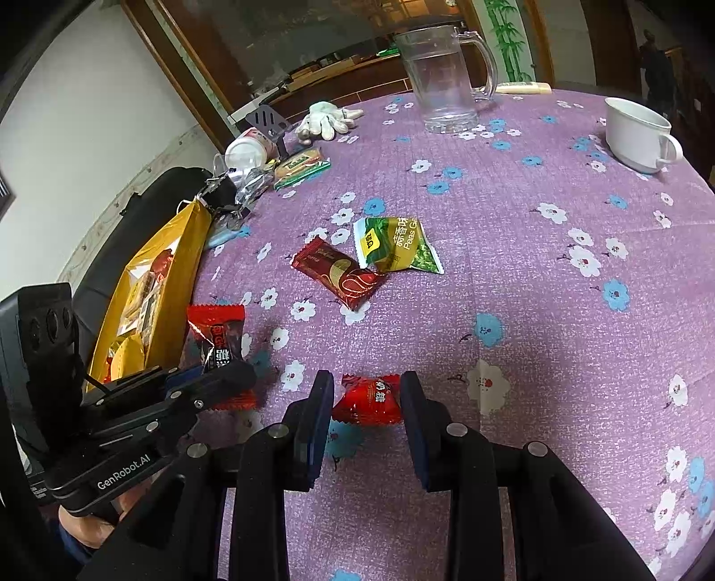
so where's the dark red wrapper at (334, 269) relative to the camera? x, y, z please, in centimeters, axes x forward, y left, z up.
(19.5, 2.2, 2.7)
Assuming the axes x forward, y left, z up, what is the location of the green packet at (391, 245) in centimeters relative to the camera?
(17.0, -1.7, 3.9)
